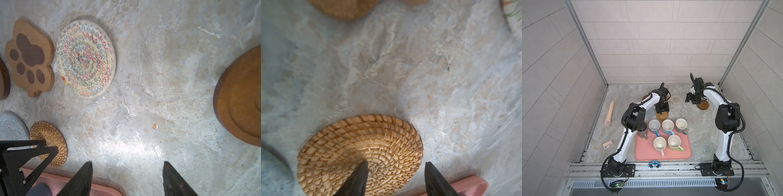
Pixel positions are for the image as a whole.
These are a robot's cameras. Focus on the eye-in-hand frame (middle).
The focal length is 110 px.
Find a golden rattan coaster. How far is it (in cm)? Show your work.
Position in the image: (360, 149)
Edge pixels: (298, 155), (423, 155)
Span in pixels = 423 - 298 = 125 px
Real span ~ 10.4 cm
Depth = focal length * real span / span in pixels = 110 * 10.4 / 125 = 9.2 cm
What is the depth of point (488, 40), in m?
0.085
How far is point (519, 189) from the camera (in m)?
0.318
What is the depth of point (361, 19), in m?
0.058
